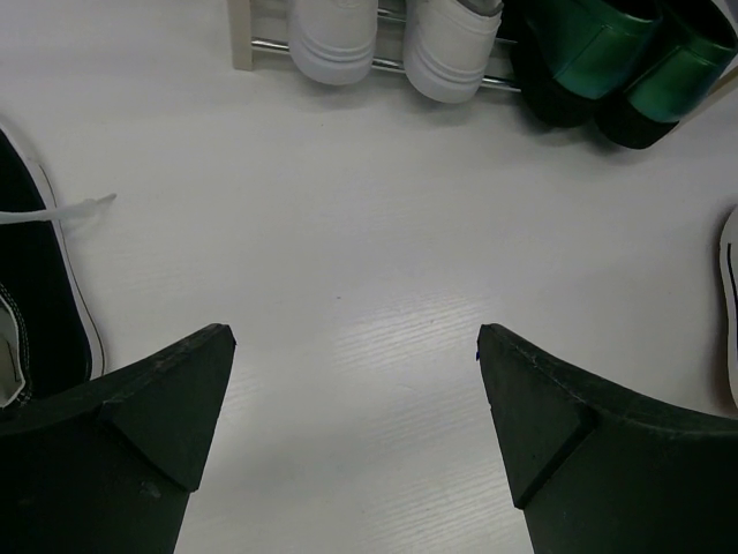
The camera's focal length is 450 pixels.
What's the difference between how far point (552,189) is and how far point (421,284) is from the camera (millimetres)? 61 millimeters
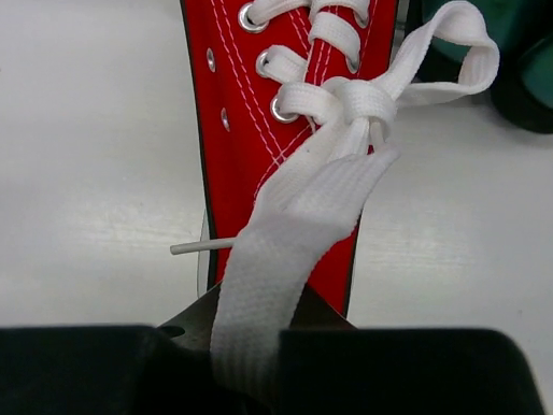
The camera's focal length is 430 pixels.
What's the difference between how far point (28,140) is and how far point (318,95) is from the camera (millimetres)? 253 millimeters
